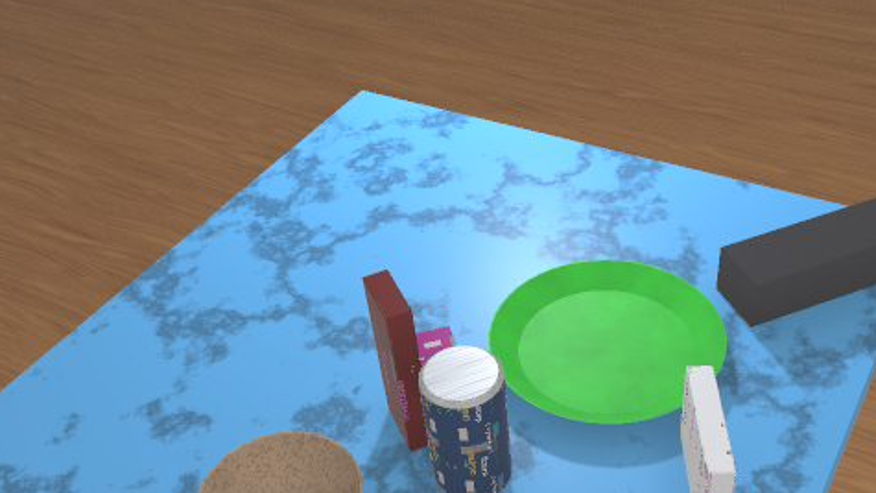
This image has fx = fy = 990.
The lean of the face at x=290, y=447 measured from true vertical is 20°.
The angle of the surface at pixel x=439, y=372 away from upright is 90°.
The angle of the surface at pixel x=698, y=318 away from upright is 57°.
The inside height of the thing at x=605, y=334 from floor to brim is 17 mm.
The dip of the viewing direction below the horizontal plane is 38°.
